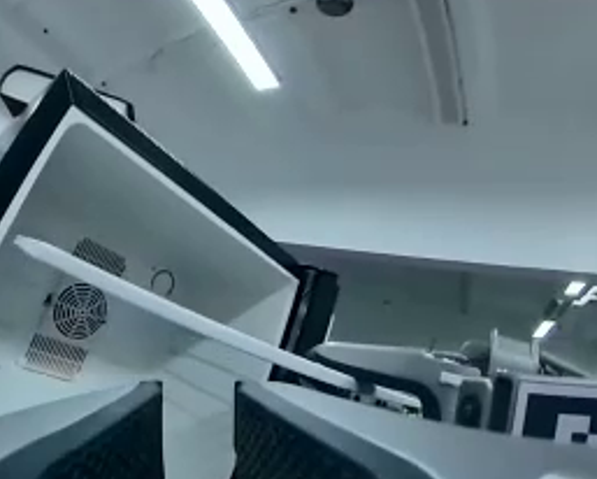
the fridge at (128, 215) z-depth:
0.38 m
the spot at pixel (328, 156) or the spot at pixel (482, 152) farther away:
the spot at pixel (328, 156)
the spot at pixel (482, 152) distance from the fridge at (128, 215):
3.13 m
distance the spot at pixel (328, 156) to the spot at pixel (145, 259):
3.16 m
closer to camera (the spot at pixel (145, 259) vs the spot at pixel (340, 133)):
the spot at pixel (145, 259)
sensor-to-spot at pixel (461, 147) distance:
2.97 m
